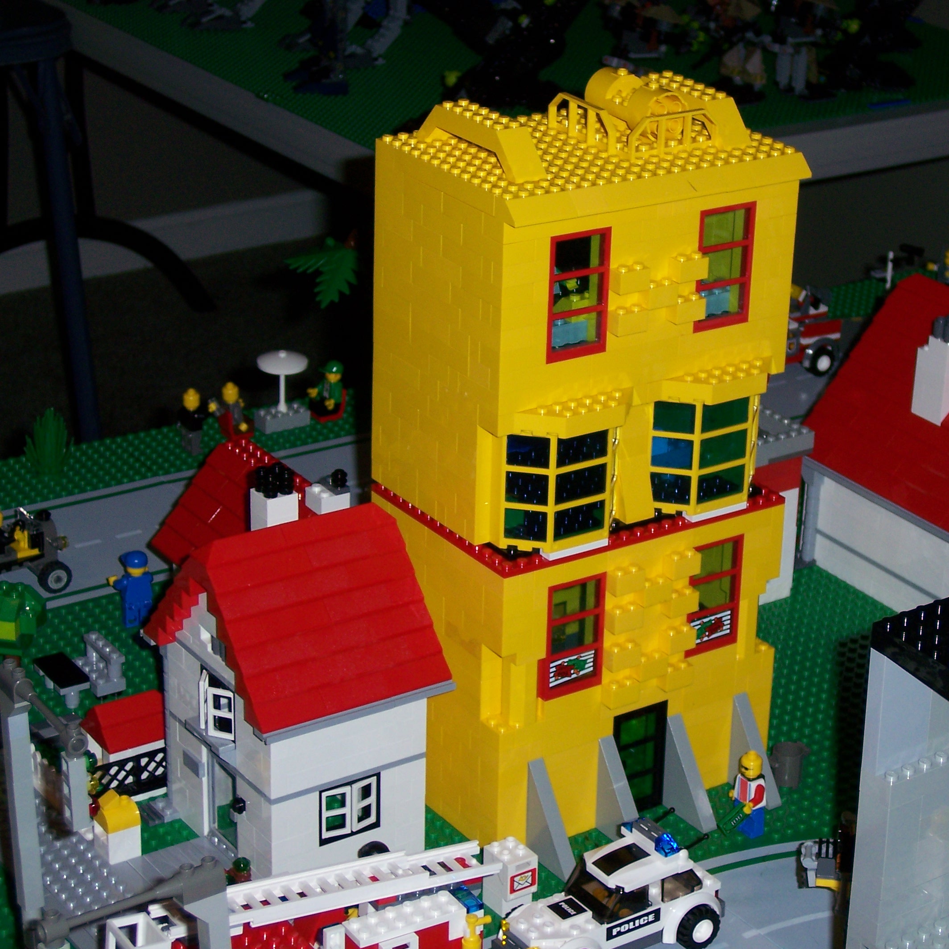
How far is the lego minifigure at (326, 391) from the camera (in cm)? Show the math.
Endpoints: (329, 361), (334, 419)
True size ≈ 3.8 cm
Size in the image = √((334 - 329)² + (419 - 361)²) = 58 px
Focal length ≈ 2550 px
Distance from the camera = focal length × true size / size in the image = 2550 × 3.8 / 58 = 167.1 cm
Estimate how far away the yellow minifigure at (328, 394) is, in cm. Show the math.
Endpoints: (330, 360), (336, 419)
True size ≈ 3.8 cm
Size in the image = √((336 - 330)² + (419 - 360)²) = 59 px
Distance from the camera = focal length × true size / size in the image = 2550 × 3.8 / 59 = 164.2 cm
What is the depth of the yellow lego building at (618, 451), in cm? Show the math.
Endpoints: (608, 69), (608, 834)
True size ≈ 35.8 cm
Size in the image = 834 - 69 = 765 px
Distance from the camera = focal length × true size / size in the image = 2550 × 35.8 / 765 = 119.3 cm
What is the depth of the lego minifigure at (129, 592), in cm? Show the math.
Endpoints: (121, 554), (139, 626)
True size ≈ 4.0 cm
Size in the image = √((139 - 121)² + (626 - 554)²) = 74 px
Distance from the camera = focal length × true size / size in the image = 2550 × 4.0 / 74 = 137.8 cm
